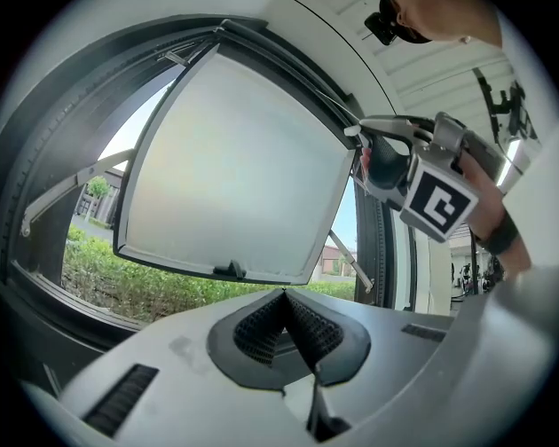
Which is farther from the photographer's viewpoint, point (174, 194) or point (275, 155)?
point (275, 155)

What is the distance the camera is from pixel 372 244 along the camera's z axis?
456 mm

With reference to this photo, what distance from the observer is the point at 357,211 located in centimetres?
56.8

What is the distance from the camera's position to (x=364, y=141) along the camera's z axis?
168 millimetres

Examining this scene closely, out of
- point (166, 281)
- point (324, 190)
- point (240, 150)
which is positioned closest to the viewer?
point (240, 150)

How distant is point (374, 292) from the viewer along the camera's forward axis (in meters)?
0.386

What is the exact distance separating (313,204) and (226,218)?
1.251 feet

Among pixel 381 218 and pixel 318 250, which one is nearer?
pixel 381 218

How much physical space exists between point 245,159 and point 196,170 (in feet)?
0.528

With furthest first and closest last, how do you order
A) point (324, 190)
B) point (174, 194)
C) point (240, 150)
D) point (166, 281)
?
1. point (166, 281)
2. point (324, 190)
3. point (240, 150)
4. point (174, 194)

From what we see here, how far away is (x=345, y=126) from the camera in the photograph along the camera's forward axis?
0.495 metres

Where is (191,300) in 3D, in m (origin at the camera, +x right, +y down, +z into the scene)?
(-0.630, 0.547, 0.785)

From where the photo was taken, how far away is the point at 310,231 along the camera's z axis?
62.6 centimetres

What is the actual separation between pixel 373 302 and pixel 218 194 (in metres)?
0.647

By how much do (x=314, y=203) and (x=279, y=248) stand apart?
0.861 ft

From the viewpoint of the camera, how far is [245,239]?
1.579 feet

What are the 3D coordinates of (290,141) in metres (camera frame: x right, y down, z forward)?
(0.043, -0.324, 0.481)

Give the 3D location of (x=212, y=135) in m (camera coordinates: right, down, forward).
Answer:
(-0.209, -0.275, 0.350)

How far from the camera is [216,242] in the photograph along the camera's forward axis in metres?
0.431

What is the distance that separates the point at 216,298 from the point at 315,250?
785mm

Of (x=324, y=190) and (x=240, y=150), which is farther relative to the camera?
(x=324, y=190)

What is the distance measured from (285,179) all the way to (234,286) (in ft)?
3.265

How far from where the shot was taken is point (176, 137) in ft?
0.983
